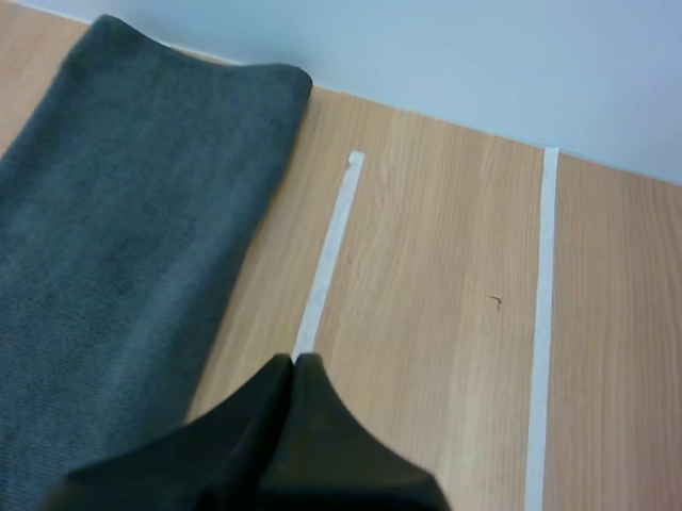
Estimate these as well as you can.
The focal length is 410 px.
> Which one's further back, pixel (616, 196) or pixel (455, 395)?
pixel (616, 196)
> Estimate the distance from the camera to pixel (195, 59).
0.342 m
> Quick one: depth of pixel (506, 335)?
0.296 m
> the depth at pixel (306, 32)?
0.315 m
> How far is it from pixel (244, 398) over to pixel (195, 59)?
0.340 m
